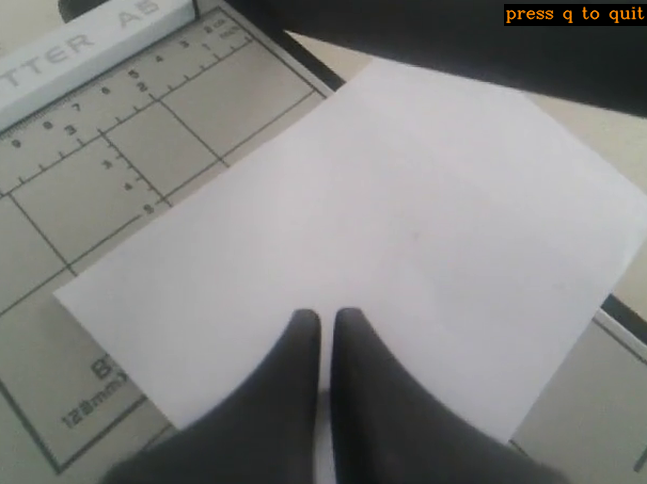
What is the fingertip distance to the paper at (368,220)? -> about 0.050 m
